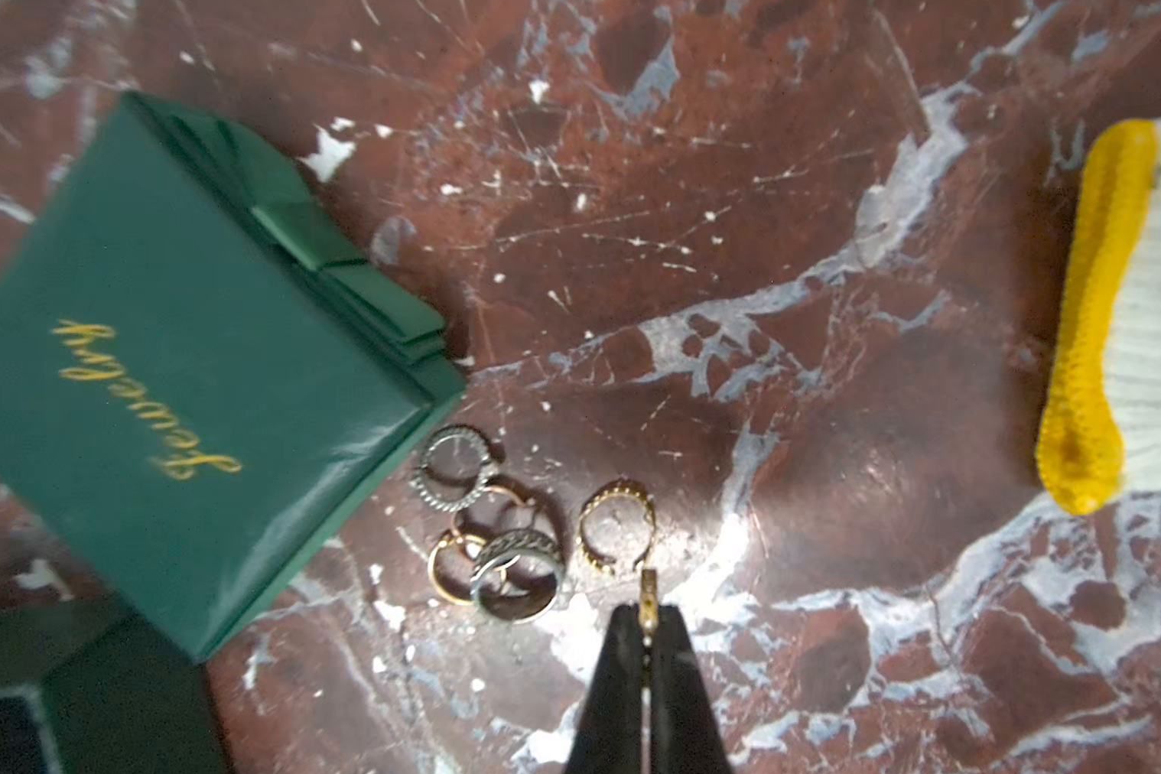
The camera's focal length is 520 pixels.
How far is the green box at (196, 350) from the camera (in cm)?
11.0
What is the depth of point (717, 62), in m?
0.115
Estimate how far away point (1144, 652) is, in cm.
13.1
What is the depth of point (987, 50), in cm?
11.2
